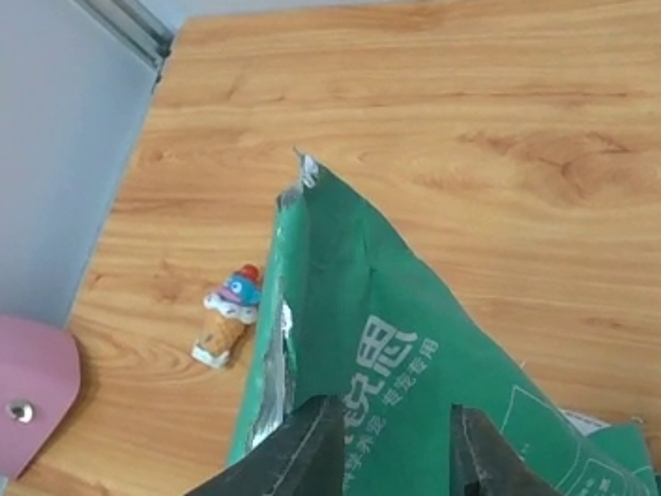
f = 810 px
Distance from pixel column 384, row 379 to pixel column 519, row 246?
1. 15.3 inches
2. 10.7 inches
1.
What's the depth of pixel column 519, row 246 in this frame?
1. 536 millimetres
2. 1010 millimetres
1.
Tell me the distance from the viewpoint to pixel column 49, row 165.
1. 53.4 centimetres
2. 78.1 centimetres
2.
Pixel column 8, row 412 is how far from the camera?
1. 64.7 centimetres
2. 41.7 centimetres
1.
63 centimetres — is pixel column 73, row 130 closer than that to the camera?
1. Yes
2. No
2.
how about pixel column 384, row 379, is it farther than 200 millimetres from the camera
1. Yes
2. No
2.
